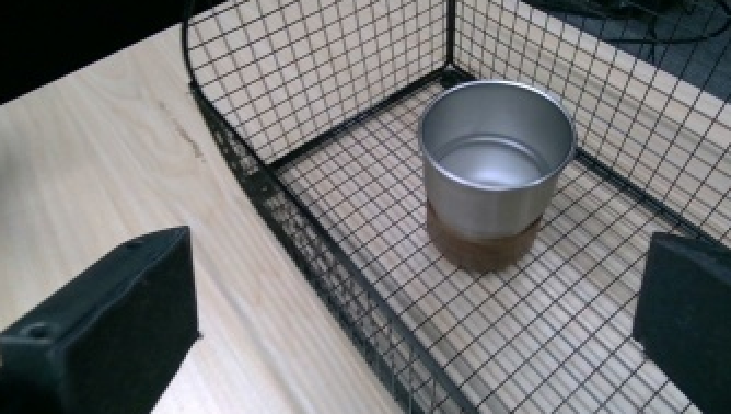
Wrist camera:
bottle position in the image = no bottle in this image
